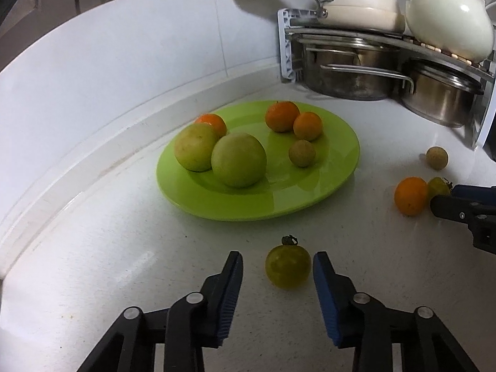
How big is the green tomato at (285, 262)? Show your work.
Physical size ≈ 2.9 cm
Edge pixels: (271, 249), (305, 280)
Size in the image = sqrt((305 - 271)^2 + (280 - 249)^2) = 46 px
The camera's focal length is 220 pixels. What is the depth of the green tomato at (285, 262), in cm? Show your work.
Distance from the camera = focal length * physical size / size in the image = 220 * 2.9 / 46 = 13.9 cm
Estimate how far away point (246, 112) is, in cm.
29.6
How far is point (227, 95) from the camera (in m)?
0.361
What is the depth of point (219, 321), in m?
0.067
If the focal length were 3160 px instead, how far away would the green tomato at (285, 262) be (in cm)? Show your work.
Distance from the camera = focal length * physical size / size in the image = 3160 * 2.9 / 46 = 199.2 cm
